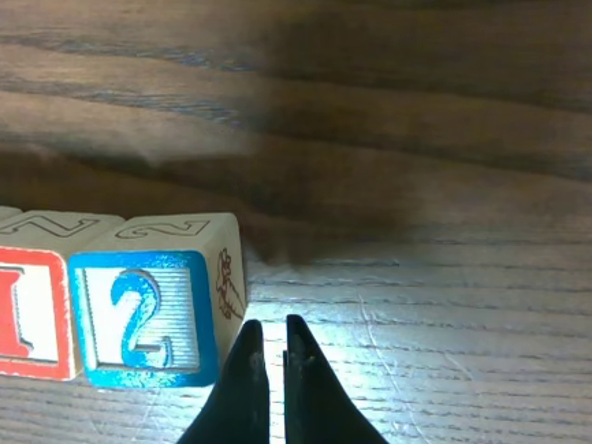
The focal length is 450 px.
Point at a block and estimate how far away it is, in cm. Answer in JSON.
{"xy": [159, 284], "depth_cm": 8.7}
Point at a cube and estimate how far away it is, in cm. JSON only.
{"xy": [3, 260], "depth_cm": 9.1}
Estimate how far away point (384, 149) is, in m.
0.105
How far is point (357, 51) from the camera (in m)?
0.102
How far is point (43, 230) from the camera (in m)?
0.103
